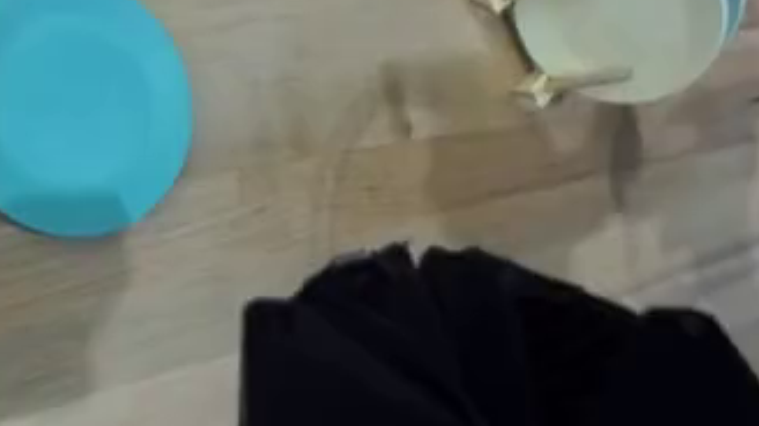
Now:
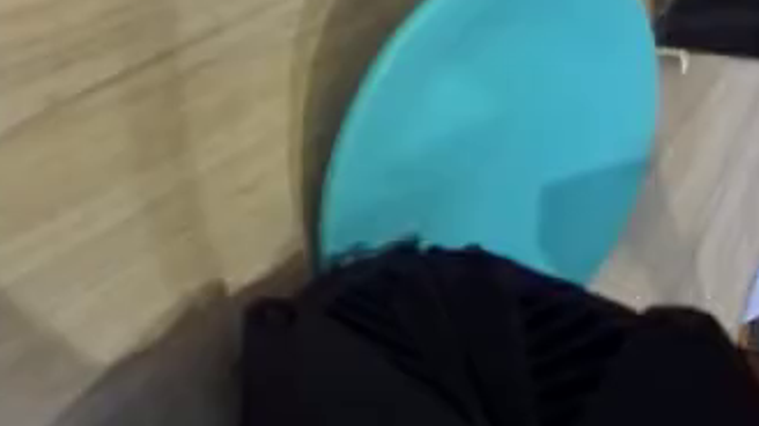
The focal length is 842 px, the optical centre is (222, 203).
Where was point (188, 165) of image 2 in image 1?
out of view
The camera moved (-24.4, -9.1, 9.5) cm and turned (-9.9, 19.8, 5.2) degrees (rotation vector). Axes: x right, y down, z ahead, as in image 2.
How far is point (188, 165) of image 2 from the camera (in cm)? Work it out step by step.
Match in image 1: out of view, so can't triangulate
Estimated depth ≈ 15.2 cm
